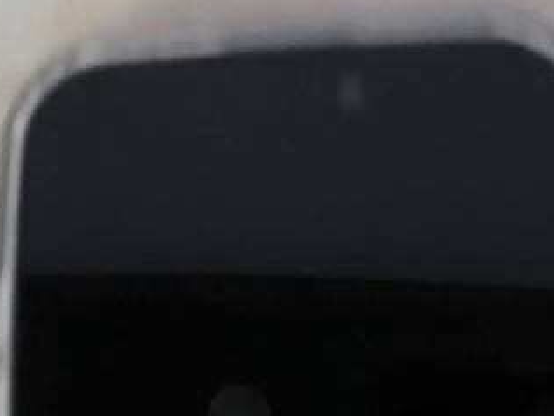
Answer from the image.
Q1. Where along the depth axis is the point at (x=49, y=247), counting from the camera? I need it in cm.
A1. I'd say 11 cm.

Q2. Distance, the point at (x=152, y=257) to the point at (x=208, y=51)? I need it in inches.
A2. They're about 1 in apart.

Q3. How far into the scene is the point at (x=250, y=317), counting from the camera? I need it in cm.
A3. Close to 10 cm.

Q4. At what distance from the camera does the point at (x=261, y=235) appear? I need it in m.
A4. 0.11 m or so.

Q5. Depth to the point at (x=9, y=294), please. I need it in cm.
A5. 12 cm or so.

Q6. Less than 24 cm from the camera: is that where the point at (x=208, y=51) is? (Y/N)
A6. Y

